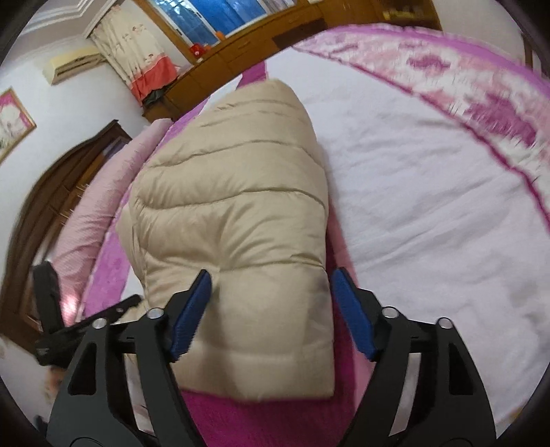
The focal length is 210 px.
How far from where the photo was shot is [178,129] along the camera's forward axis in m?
1.11

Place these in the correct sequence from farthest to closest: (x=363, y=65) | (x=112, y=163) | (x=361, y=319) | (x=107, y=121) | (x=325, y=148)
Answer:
1. (x=107, y=121)
2. (x=112, y=163)
3. (x=363, y=65)
4. (x=325, y=148)
5. (x=361, y=319)

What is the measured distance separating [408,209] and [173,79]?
8.322 feet

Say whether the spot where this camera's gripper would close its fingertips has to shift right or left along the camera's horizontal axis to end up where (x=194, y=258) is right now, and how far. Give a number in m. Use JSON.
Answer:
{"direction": "left", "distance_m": 0.053}

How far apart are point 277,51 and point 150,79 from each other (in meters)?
1.43

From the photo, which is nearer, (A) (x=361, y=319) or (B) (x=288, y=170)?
(A) (x=361, y=319)

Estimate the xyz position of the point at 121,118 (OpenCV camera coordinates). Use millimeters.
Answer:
(-1619, -1088, 1612)

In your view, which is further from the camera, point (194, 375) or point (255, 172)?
point (255, 172)

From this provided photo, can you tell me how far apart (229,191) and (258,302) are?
0.07 m

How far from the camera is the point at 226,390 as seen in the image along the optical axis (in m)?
0.08

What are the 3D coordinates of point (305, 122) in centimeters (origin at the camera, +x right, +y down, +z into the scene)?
(3.4, -9.7, 19.3)

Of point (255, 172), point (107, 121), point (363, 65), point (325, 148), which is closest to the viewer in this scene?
point (255, 172)

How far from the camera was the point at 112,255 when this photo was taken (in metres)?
0.58

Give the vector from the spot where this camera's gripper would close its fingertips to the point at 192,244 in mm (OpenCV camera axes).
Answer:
(-55, -19, 4)

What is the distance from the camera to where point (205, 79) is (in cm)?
175.2

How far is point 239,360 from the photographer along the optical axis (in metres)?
0.09

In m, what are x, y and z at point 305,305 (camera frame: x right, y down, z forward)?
(0.017, 0.044, 0.100)

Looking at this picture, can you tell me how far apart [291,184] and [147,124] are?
260.9cm

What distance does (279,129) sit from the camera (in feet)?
0.53

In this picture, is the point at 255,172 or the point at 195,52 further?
the point at 195,52

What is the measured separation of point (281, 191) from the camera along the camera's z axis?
132 mm

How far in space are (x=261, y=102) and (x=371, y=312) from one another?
0.20 meters

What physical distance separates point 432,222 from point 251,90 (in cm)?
22.7

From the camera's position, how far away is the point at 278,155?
14.6 cm

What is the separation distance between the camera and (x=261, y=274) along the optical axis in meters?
0.10

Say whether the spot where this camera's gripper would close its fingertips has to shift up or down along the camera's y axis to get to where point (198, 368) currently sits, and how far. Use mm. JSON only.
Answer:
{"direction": "down", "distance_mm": 50}

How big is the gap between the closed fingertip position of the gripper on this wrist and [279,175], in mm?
66
